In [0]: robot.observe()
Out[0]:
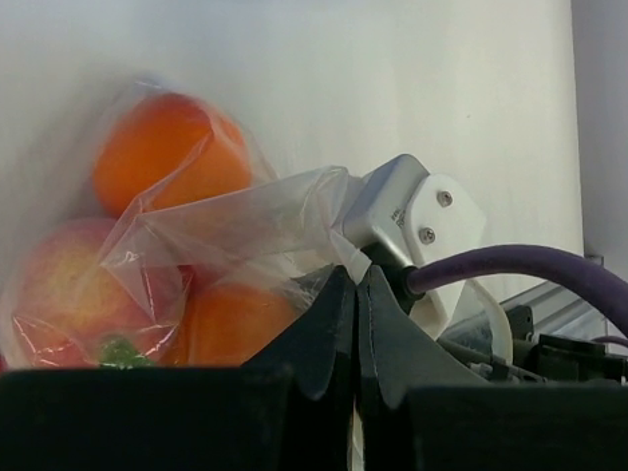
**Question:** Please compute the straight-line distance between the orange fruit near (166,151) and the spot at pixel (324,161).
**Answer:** 15.2 cm

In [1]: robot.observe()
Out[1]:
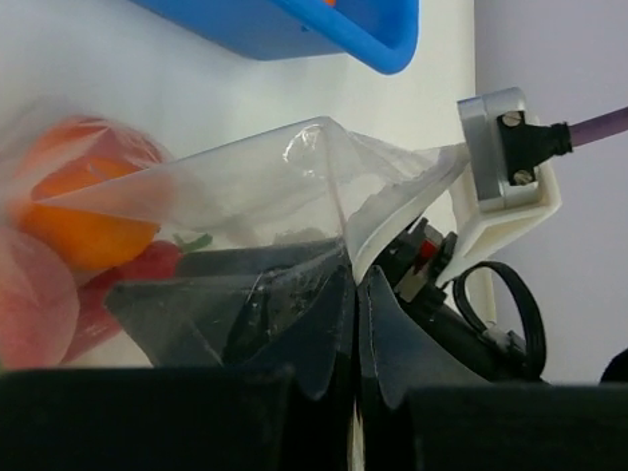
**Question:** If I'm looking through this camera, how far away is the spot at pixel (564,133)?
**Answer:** 15.8 cm

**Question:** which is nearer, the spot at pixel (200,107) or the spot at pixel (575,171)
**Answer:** the spot at pixel (200,107)

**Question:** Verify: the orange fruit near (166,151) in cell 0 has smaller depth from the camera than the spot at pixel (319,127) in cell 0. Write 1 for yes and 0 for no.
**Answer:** 1

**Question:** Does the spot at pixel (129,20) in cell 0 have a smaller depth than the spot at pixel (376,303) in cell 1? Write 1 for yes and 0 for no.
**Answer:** 0

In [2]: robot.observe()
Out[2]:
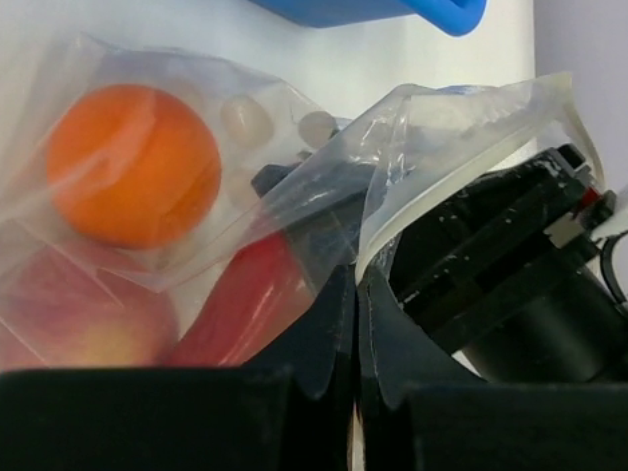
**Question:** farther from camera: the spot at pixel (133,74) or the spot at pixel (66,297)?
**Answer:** the spot at pixel (133,74)

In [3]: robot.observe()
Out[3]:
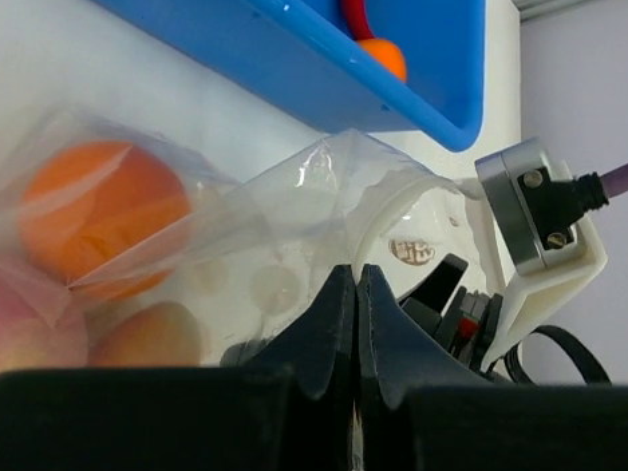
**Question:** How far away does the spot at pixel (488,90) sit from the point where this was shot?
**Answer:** 71.2 cm

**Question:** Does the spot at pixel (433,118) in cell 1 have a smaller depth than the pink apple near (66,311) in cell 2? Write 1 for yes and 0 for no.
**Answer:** 0

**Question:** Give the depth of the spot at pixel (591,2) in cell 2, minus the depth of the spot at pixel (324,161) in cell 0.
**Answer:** 29.8 cm

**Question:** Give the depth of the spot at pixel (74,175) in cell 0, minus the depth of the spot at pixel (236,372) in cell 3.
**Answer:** 24.6 cm

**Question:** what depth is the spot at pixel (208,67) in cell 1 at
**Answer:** 37.9 cm

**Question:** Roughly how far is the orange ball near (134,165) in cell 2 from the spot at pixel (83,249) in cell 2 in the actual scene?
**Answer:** 4.7 cm

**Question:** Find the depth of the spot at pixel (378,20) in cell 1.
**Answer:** 36.6 cm

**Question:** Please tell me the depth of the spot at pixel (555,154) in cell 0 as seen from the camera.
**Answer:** 60.8 cm

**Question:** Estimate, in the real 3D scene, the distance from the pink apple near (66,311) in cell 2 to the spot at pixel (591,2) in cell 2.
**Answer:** 75.5 cm

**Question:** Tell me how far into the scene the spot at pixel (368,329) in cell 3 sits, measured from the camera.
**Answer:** 9.7 cm

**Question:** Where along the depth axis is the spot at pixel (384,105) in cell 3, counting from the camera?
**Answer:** 31.6 cm

